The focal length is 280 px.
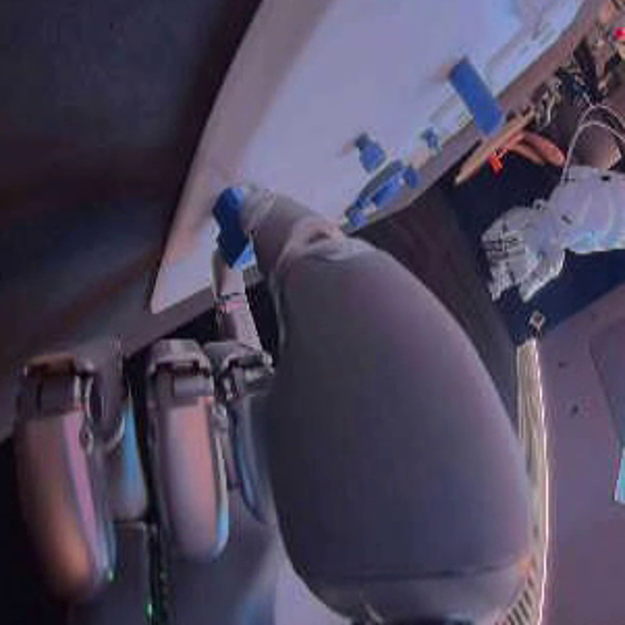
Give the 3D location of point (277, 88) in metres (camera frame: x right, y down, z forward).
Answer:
(-0.010, -0.054, 0.073)

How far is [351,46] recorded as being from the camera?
0.241ft

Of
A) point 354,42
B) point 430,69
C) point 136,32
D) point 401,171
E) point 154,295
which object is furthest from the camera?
point 401,171

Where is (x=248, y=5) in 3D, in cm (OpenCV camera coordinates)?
(-1.7, -7.0, 6.0)

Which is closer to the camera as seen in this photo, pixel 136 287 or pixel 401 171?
pixel 136 287

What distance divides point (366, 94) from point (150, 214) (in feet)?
0.334

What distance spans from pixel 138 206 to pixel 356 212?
249mm

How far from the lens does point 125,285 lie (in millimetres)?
133

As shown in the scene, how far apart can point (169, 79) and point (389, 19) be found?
70 mm

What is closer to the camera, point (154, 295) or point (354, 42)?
point (354, 42)

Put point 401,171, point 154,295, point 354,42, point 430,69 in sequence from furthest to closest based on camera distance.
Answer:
point 401,171 → point 154,295 → point 430,69 → point 354,42

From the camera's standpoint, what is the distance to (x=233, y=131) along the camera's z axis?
85mm

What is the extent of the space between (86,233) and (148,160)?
1.34 inches

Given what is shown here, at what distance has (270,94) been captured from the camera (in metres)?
0.075

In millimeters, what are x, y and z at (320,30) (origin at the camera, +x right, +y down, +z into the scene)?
(3, -61, 61)

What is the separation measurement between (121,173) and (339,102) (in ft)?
0.275

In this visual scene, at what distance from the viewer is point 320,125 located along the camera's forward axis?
0.350 ft

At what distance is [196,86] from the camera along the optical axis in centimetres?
7.3

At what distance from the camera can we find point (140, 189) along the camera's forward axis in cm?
9.1

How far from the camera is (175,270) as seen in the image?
148mm

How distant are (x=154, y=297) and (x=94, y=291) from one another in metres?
0.044

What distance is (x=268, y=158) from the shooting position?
4.16 inches

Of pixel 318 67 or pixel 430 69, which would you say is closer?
pixel 318 67
